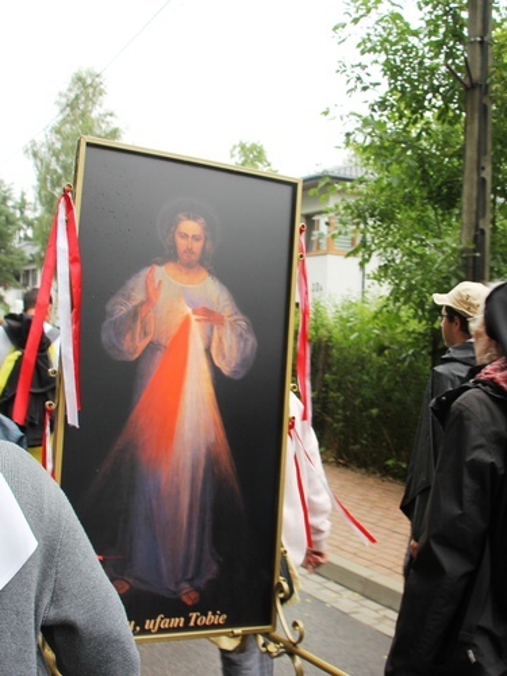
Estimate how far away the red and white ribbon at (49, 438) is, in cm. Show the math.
Opposite edges: (48, 401), (48, 473)
Real size: about 28.2 cm
Size in the image = 473 - 401 = 72 px
Focal length: about 770 px
Distance from the camera = focal length * real size / size in the image = 770 * 28.2 / 72 = 301.6 cm
